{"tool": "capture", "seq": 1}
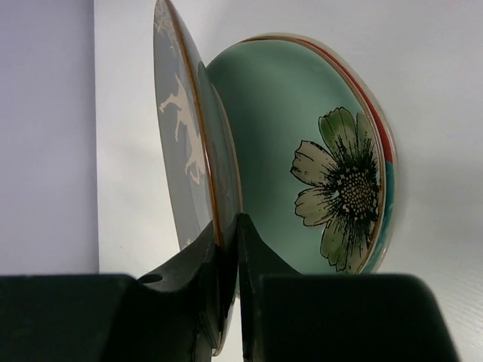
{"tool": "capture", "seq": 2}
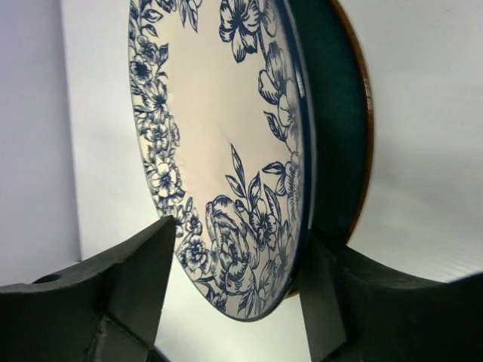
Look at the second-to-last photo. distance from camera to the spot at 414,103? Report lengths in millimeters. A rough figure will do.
165mm.
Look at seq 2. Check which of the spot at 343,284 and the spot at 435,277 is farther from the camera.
The spot at 435,277.
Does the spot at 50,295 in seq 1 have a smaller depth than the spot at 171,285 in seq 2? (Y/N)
Y.
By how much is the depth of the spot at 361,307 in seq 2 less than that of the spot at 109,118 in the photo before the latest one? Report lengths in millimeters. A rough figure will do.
437mm.
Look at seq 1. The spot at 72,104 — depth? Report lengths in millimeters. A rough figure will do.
521mm.
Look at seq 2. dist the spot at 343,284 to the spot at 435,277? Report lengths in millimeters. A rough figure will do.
126mm.
